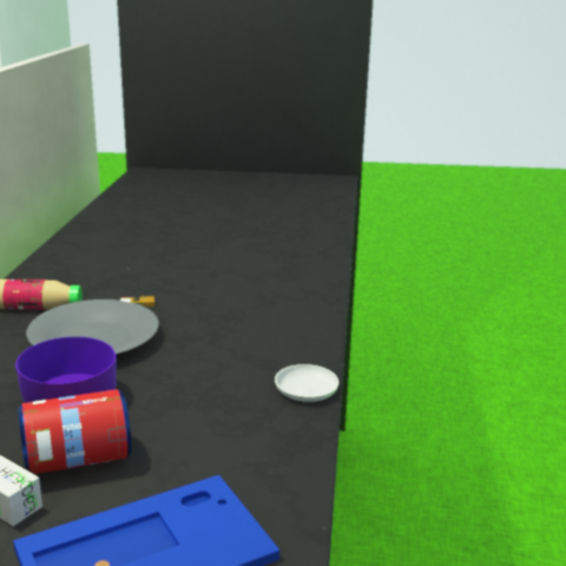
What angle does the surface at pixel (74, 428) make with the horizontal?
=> 52°
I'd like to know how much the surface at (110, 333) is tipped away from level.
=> 0°
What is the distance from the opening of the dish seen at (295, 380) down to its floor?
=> 1.1 cm
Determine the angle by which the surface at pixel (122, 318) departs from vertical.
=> 66°
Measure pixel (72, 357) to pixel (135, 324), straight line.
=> 15.2 cm
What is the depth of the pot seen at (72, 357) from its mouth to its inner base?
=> 5.2 cm
